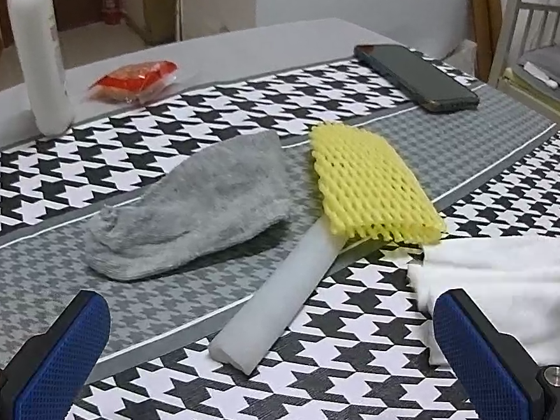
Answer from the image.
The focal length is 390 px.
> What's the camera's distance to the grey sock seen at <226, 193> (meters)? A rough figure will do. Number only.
0.23
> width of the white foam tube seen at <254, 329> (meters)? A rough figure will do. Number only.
0.02
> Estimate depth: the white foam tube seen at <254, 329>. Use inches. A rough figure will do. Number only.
7
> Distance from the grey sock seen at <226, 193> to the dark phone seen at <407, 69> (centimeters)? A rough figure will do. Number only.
29
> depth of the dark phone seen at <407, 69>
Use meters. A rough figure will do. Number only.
0.42
